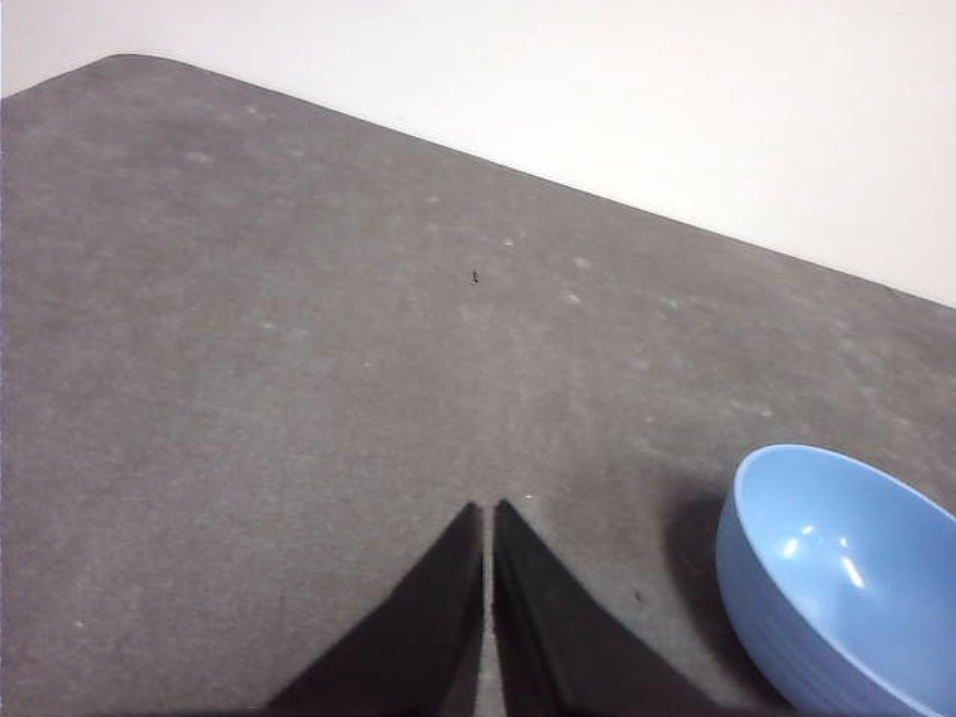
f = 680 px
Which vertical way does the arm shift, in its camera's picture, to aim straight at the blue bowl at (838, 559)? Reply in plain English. That's a move down.
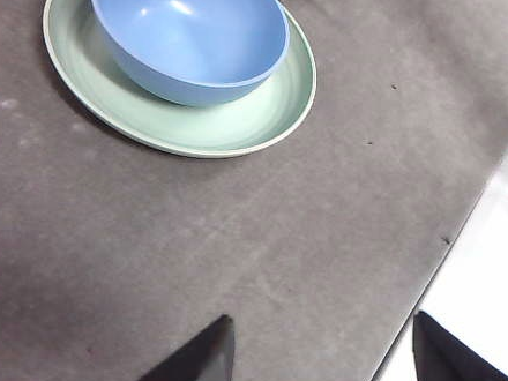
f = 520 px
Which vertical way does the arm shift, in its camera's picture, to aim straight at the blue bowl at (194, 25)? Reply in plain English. That's a move up.
